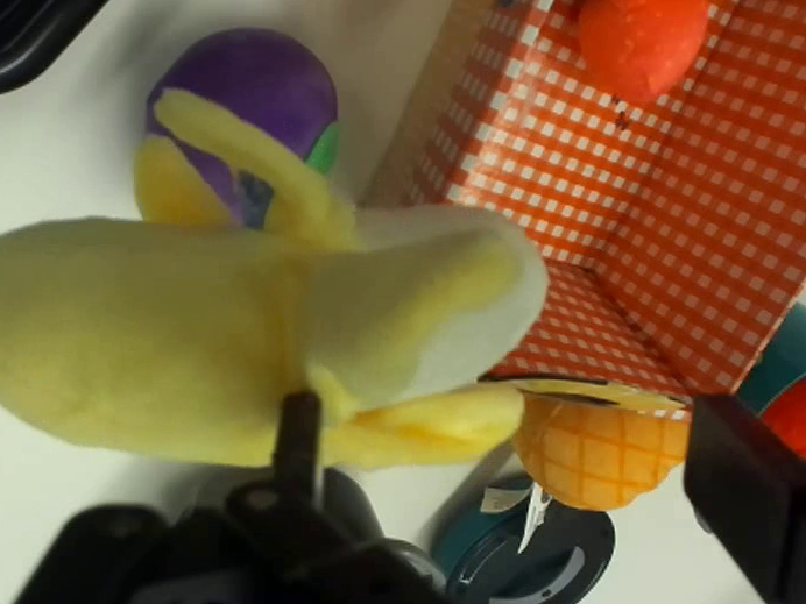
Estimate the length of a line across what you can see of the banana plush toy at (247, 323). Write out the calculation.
Physical size ≈ 6.3 cm
Edges: (194, 459), (310, 168)
Size in pixels = √((310 - 194)² + (459 - 168)²) = 313 px
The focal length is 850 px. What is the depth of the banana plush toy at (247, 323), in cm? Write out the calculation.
Distance from the camera = focal length × physical size / size in pixels = 850 × 6.3 / 313 = 17.1 cm
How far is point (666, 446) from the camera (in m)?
0.41
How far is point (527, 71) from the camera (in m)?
0.37
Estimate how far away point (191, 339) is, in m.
0.16
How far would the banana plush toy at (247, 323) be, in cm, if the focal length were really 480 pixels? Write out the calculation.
Distance from the camera = focal length × physical size / size in pixels = 480 × 6.3 / 313 = 9.7 cm
